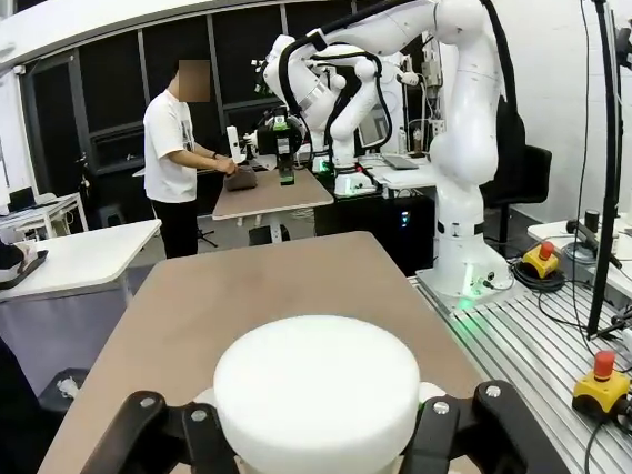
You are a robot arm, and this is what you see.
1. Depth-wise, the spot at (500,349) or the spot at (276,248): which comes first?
The spot at (500,349).
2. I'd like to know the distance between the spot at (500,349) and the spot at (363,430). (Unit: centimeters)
77.1cm.
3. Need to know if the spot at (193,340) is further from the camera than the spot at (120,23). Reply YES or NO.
NO.
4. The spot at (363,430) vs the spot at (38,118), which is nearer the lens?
The spot at (363,430).
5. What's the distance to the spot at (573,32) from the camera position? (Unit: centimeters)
231.9cm.
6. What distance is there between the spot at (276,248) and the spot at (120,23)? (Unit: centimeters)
419.6cm.
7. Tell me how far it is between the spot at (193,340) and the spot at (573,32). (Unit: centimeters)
324.0cm.
